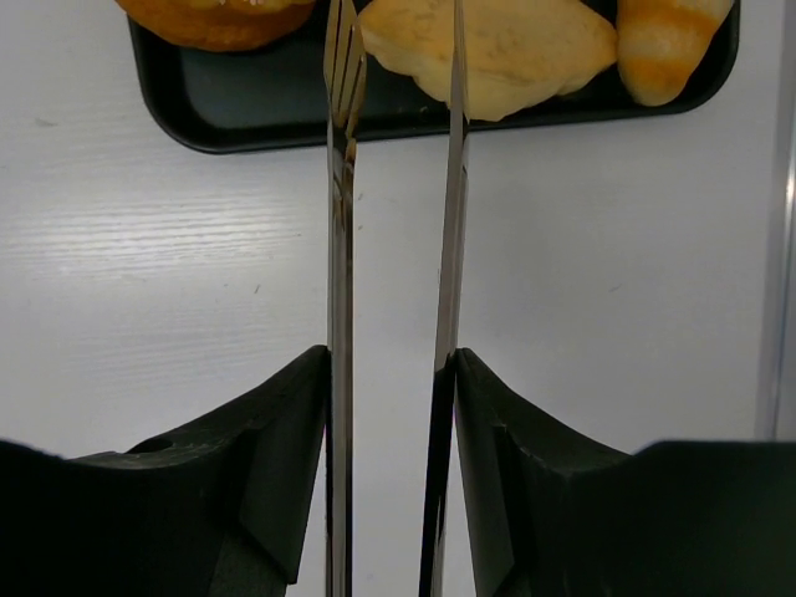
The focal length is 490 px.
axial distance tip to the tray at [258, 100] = 18.9 cm
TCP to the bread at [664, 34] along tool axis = 19.6 cm
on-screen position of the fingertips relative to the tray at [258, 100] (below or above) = below
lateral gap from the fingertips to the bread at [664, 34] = 14.3 cm right
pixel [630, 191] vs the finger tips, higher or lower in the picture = higher
